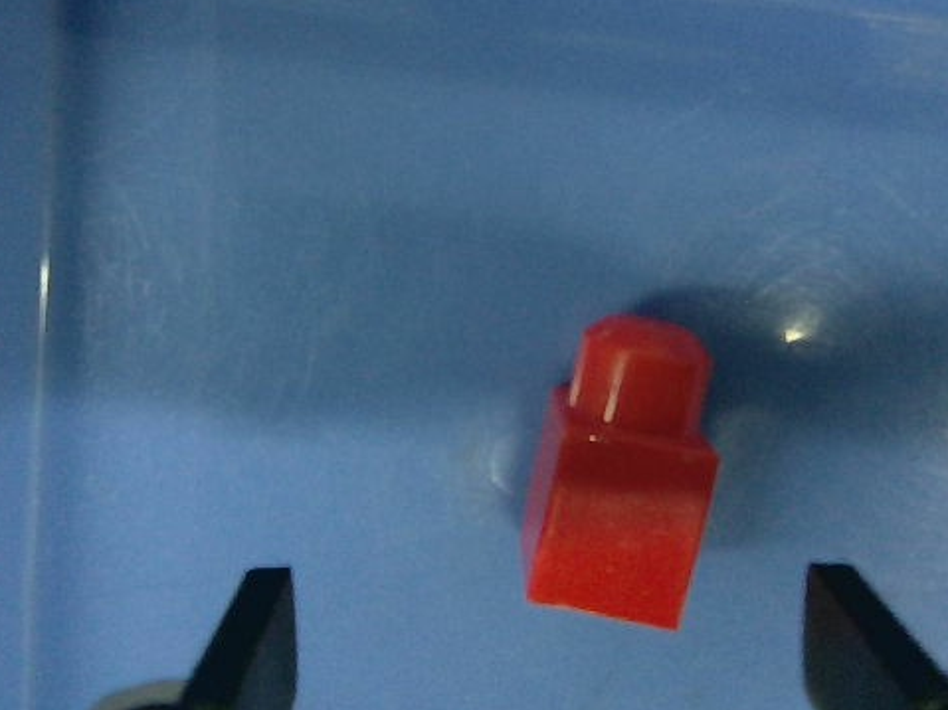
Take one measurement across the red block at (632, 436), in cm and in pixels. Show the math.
Real span: about 6.0 cm
Opposite edges: (597, 614), (655, 321)
Apparent span = sqrt((655 - 597)^2 + (614 - 321)^2) = 299 px
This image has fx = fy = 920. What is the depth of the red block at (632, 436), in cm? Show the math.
Distance = focal length * real span / apparent span = 920 * 6.0 / 299 = 18.5 cm
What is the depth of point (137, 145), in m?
0.204
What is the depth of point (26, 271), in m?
0.203
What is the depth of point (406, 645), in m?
0.222
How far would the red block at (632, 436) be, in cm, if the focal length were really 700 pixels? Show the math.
Distance = focal length * real span / apparent span = 700 * 6.0 / 299 = 14.0 cm
